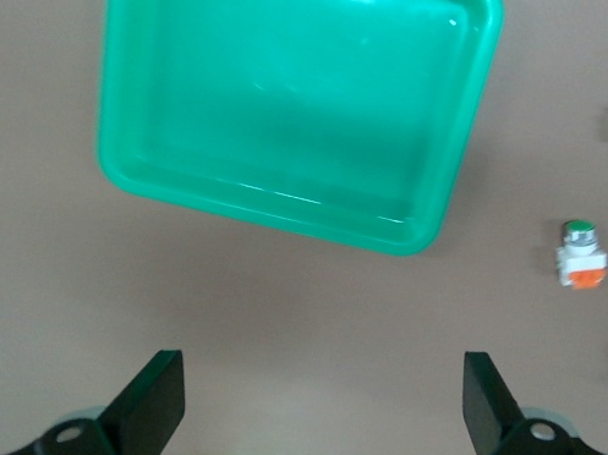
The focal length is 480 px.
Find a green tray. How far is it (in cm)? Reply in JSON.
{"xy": [290, 66], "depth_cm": 44.0}
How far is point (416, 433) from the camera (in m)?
0.57
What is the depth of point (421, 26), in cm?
42.5
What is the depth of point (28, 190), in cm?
49.1
